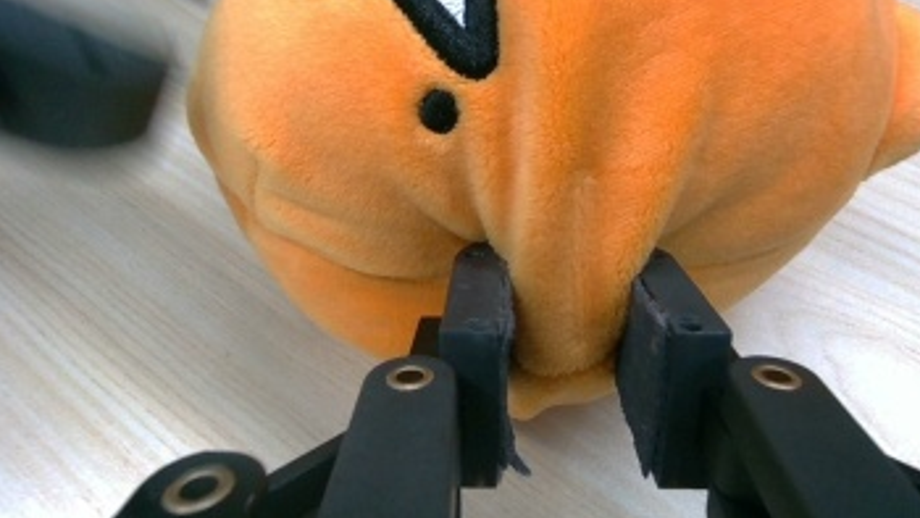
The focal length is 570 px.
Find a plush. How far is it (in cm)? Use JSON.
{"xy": [582, 98], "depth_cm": 7.0}
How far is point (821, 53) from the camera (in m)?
0.073
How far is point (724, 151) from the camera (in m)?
0.075
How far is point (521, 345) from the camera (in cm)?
8.9
